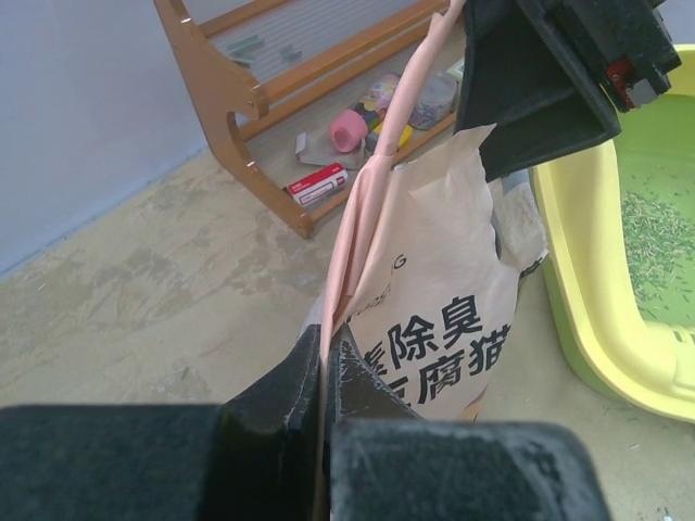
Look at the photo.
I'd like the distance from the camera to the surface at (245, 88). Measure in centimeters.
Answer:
35.1 centimeters
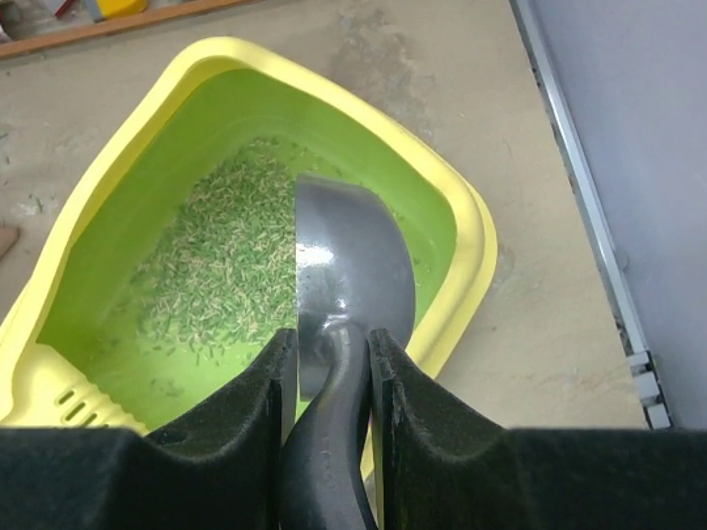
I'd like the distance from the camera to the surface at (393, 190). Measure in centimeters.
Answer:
45.6 centimeters
